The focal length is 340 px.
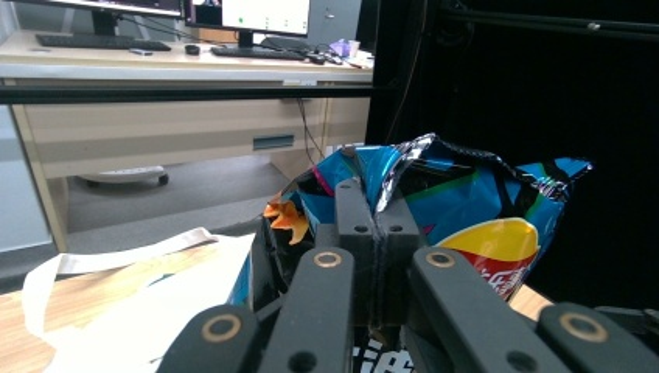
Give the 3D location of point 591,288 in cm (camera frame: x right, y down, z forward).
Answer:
(91.8, 35.7, 117.5)

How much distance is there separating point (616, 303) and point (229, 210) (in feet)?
5.178

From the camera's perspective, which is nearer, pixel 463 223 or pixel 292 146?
pixel 463 223

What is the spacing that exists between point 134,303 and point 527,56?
4.526 feet

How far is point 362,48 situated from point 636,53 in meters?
1.446

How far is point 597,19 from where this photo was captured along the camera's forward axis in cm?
102.6

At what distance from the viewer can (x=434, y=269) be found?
0.069 metres

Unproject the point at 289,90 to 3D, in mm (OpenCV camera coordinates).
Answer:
(-150, -360, 1265)

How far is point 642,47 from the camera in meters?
0.954

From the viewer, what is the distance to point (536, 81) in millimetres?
1191

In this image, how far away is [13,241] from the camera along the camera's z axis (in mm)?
1180

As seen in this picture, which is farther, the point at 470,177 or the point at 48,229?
the point at 48,229

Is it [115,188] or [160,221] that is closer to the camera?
[160,221]

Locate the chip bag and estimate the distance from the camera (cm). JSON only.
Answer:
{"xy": [465, 210], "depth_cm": 12.6}

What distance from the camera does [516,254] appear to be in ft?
0.412

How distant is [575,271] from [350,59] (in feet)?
4.571

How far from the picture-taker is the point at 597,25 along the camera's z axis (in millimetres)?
1005

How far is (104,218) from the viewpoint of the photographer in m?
1.497
